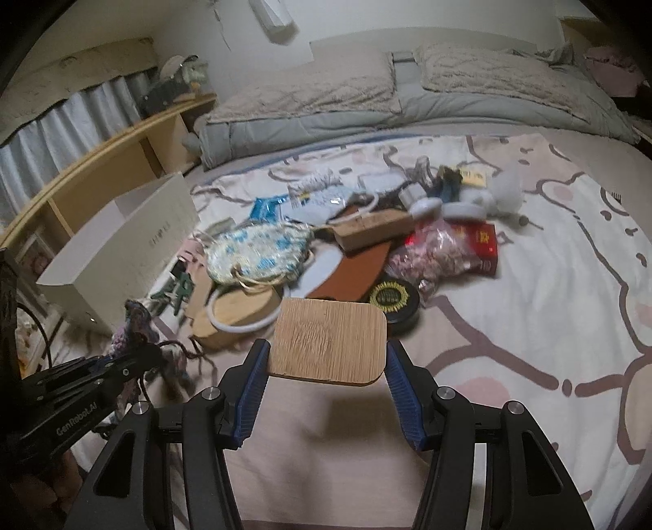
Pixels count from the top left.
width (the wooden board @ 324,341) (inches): 2.1
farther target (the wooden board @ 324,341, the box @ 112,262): box
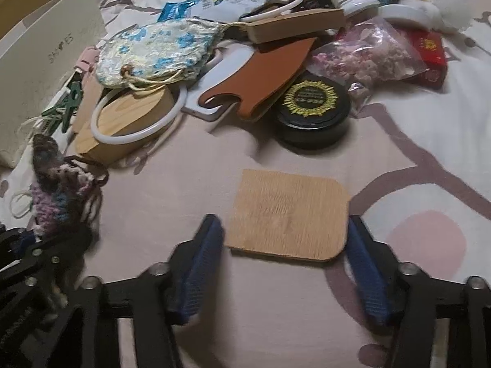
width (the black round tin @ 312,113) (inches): 1.6
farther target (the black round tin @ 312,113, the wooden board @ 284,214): black round tin
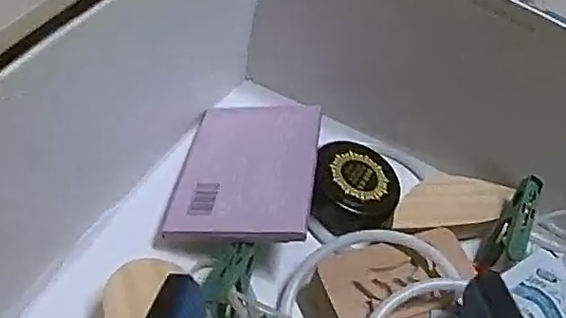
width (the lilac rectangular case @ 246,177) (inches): 2.5
